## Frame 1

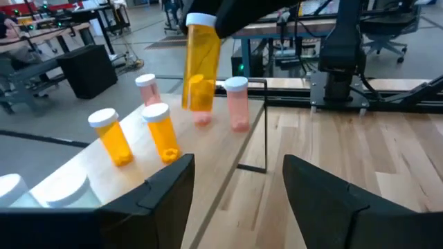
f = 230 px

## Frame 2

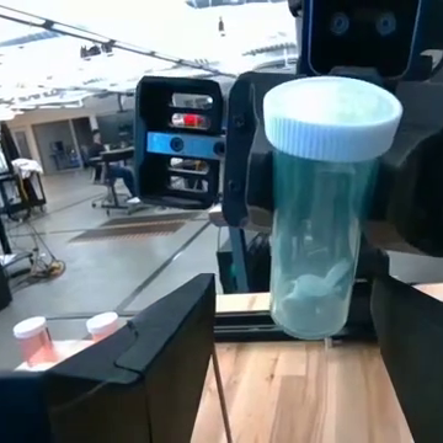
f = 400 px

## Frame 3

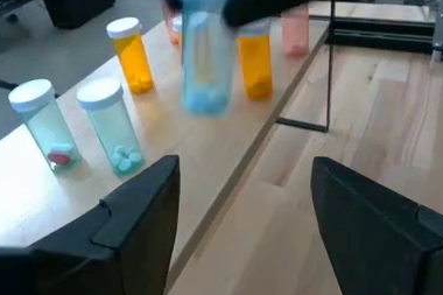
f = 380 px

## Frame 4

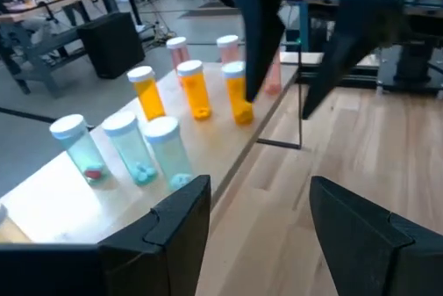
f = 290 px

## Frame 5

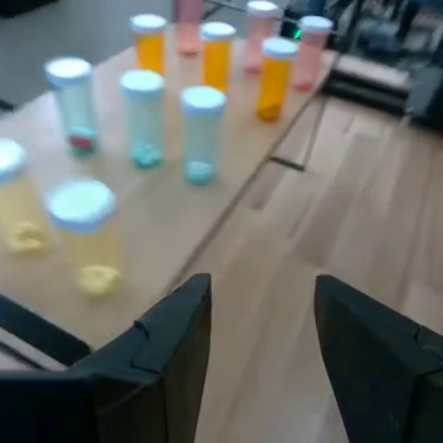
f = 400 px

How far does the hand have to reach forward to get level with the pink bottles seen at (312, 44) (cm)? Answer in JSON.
{"result_cm": 29.5}
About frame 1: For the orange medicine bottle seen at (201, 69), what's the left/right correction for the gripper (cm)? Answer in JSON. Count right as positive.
{"right_cm": -2.6}
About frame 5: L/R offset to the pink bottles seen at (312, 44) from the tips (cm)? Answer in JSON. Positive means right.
{"right_cm": 5.9}
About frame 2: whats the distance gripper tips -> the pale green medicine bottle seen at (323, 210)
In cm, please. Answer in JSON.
{"result_cm": 3.2}
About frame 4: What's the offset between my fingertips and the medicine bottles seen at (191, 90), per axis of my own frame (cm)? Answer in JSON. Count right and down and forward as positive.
{"right_cm": -6.3, "down_cm": -0.1, "forward_cm": 20.7}
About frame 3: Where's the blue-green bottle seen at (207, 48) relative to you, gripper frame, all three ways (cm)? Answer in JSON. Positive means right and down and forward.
{"right_cm": -1.4, "down_cm": -2.9, "forward_cm": 3.9}
